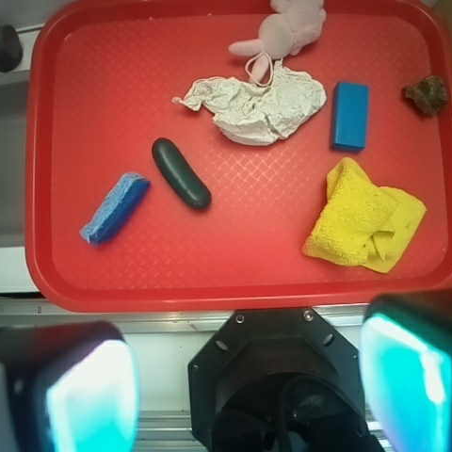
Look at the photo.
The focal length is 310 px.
- Tell me how far into the scene the sponge @ 115,207 sits, measured from the camera. Report lengths in cm. A rough figure will do. Say it as you would aloud.
- twenty-six centimetres
- Determine whether the pickle @ 181,172 is narrower than 4.5 centimetres. (yes/no)
- yes
- What's the distance from my viewpoint to the tray @ 249,273 in cm? A rough figure will do. Say it as you would aloud.
- twenty-nine centimetres
- how long is the pickle @ 181,172
Report lengths in cm. A rough figure will do. Say it as you would aloud.
- eight centimetres
